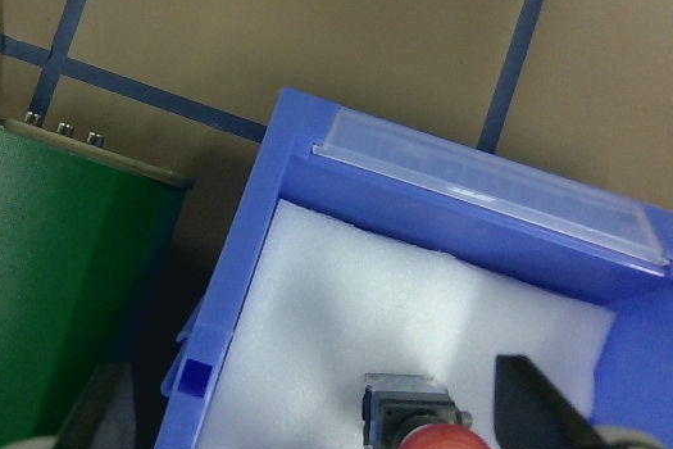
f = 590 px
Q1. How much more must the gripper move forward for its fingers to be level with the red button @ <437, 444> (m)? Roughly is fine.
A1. 0.05 metres

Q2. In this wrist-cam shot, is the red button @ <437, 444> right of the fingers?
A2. yes

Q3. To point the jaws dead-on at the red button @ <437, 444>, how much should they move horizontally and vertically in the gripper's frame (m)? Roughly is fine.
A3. right by 0.05 metres, then down by 0.05 metres

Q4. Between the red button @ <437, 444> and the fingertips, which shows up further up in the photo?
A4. the fingertips

